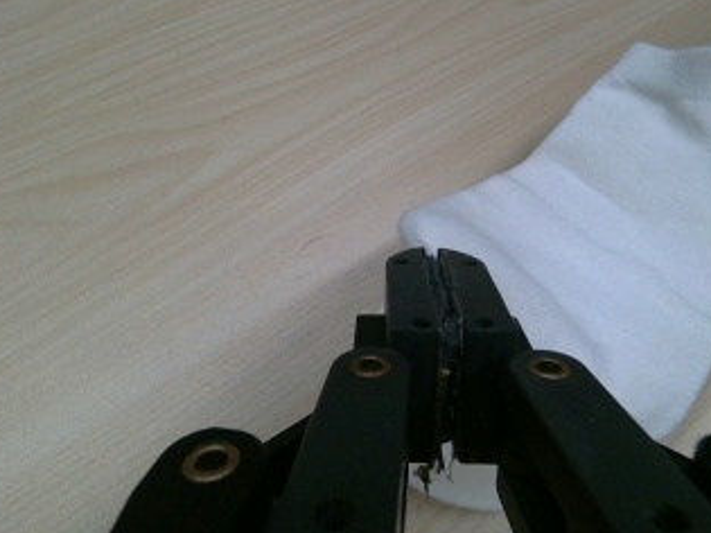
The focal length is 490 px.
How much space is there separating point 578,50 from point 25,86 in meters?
0.266

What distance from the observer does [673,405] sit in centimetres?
11.6

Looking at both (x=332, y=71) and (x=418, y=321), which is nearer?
(x=418, y=321)

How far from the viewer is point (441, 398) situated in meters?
0.080

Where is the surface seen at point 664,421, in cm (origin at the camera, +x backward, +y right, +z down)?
(-11.5, 7.7, 3.8)

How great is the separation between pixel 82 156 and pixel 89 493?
0.124 metres

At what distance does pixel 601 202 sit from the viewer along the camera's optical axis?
15.6 centimetres

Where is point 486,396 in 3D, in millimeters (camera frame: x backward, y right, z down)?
(-78, 21, 21)

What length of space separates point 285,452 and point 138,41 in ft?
0.747

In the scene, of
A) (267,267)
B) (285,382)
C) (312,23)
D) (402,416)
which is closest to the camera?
(402,416)

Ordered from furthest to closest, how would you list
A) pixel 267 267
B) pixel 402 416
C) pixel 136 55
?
pixel 136 55, pixel 267 267, pixel 402 416

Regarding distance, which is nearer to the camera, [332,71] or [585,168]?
[585,168]

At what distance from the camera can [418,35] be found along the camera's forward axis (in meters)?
0.252

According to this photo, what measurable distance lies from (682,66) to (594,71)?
4.06 inches

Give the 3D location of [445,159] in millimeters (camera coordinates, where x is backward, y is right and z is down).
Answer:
(-210, 39, -46)

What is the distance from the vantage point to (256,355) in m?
0.161

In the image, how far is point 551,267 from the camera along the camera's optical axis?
0.134 meters

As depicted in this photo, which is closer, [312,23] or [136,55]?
[136,55]

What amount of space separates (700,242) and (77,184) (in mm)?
219

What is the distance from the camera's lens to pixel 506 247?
0.135 meters

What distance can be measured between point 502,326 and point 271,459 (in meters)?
0.040

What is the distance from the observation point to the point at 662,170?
0.159 m

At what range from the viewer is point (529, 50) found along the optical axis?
0.833 feet
